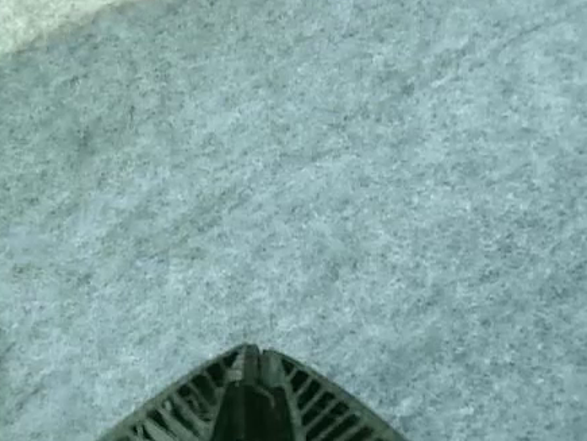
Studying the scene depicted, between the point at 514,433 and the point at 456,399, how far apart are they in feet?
0.051

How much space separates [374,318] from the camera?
0.546 feet

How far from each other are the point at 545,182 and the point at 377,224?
0.049 m

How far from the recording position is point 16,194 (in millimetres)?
218

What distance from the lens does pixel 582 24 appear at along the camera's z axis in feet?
0.641

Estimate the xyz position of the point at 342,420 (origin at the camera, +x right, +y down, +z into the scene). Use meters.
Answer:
(0.008, 0.033, 0.100)

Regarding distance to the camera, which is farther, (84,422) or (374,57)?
(374,57)

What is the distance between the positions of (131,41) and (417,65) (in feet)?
0.367

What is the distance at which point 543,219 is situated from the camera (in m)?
0.169

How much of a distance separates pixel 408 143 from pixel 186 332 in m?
0.089

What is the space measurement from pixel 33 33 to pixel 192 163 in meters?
0.104

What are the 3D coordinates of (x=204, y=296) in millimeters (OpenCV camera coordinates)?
(-27, 23, 182)

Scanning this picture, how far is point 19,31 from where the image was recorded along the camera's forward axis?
25.8cm

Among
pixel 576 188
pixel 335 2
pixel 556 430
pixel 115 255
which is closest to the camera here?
pixel 556 430

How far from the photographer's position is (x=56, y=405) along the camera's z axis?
0.579 feet

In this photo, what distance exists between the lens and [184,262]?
190 millimetres

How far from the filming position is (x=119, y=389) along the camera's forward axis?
174mm

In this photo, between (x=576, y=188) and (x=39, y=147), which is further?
(x=39, y=147)

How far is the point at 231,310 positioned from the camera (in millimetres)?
178

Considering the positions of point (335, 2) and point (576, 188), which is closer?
point (576, 188)

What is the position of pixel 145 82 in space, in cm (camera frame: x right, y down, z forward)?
(-5.5, -5.1, 22.9)

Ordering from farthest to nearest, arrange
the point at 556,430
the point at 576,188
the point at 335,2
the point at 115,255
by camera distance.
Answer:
the point at 335,2 > the point at 115,255 > the point at 576,188 > the point at 556,430
